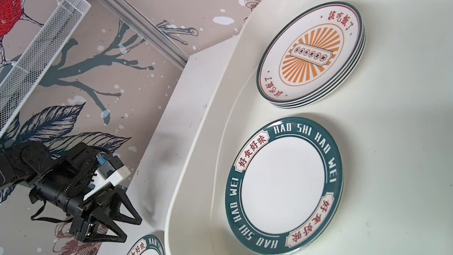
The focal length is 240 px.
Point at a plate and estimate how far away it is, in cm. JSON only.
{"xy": [283, 186], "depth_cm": 33.9}
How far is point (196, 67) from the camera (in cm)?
76.5
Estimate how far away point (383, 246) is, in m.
0.23
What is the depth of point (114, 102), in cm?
76.0
